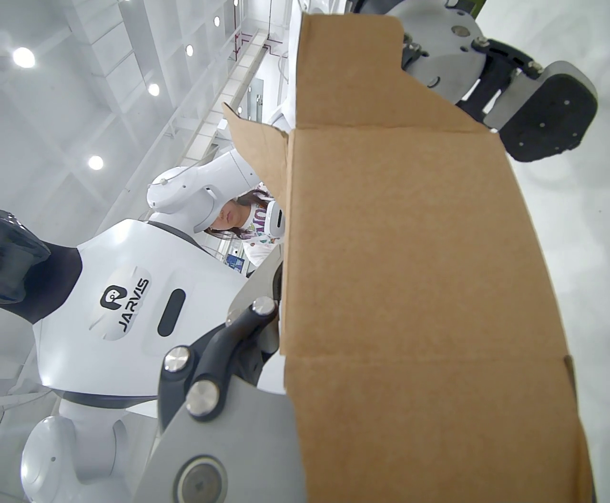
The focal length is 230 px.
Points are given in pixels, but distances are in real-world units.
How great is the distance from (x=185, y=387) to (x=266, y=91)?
6960 millimetres

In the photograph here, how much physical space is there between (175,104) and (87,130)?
1.989 metres

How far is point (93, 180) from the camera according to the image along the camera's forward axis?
3.868m

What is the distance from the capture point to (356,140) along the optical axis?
0.082 m

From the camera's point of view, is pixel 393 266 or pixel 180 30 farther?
pixel 180 30

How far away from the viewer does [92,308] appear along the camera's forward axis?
288 mm

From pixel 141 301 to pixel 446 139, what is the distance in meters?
0.377

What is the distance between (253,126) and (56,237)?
5224mm

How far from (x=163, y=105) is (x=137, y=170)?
160.3 centimetres

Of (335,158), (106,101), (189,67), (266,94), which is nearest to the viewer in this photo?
(335,158)

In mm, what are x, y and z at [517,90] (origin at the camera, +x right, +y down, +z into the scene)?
(127, -86, 120)

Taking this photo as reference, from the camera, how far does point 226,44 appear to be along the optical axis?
18.644ft

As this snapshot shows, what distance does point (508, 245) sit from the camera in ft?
0.213

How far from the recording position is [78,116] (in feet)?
11.488

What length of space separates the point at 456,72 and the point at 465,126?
0.082 meters

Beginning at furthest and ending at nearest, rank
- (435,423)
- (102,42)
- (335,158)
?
(102,42) → (335,158) → (435,423)

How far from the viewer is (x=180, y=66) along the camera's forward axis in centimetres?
476.2

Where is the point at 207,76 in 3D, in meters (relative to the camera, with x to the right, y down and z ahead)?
(-2.326, -4.058, 5.498)

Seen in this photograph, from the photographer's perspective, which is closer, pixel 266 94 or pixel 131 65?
pixel 131 65

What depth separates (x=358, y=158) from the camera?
0.080 m

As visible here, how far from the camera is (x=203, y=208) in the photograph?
19.84 inches

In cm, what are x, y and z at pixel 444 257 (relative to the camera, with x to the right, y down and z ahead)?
(4.2, 0.6, 6.4)

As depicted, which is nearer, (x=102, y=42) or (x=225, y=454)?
(x=225, y=454)
